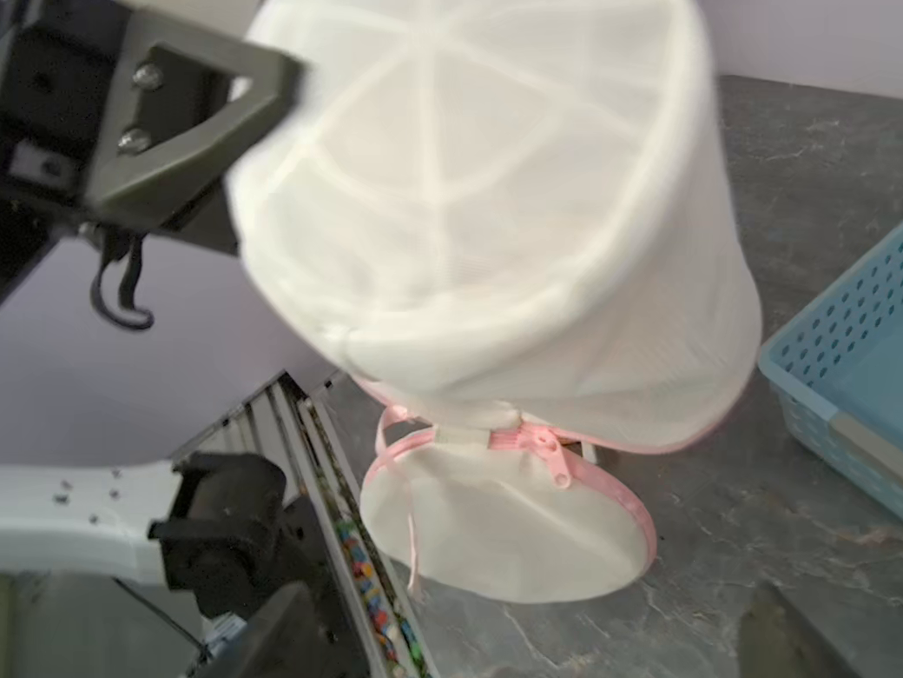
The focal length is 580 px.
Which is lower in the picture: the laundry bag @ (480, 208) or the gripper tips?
the gripper tips
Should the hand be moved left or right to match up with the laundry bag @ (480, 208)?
left
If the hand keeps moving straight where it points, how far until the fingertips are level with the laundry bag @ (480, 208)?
6.2 centimetres
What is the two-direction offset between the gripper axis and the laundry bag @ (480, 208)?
1.0 centimetres left and 4.5 centimetres up
